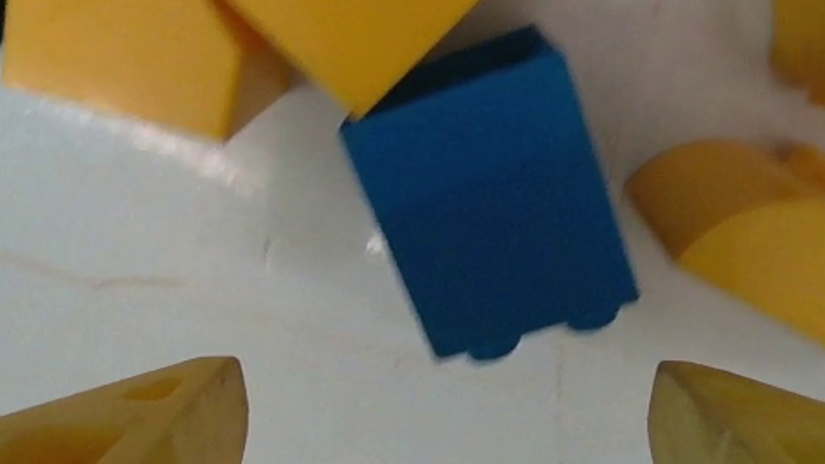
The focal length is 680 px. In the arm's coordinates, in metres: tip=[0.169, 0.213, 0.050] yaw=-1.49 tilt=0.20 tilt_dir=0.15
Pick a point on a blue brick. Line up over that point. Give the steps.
Blue brick: pixel (487, 194)
Going straight down, the gripper lands at: (450, 366)
Offset right in the image: about 0.005 m
Offset up in the image: about 0.028 m
Image right, in the arm's axes = (cos(yaw), sin(yaw)) = (cos(-1.49), sin(-1.49)) = (0.081, -0.997)
Image up, in the arm's axes = (-sin(yaw), cos(yaw)) = (0.997, 0.081)
Move = offset right * image right + offset up * image up = 0.005 * (0.081, -0.997) + 0.028 * (0.997, 0.081) = (0.028, -0.003) m
New position = tip + move = (0.169, 0.213) + (0.028, -0.003) = (0.197, 0.210) m
Length of the move = sqrt(0.028^2 + (-0.003)^2) = 0.028 m
Lined up to begin with (within 0.02 m)? 0.028 >= 0.02, so no
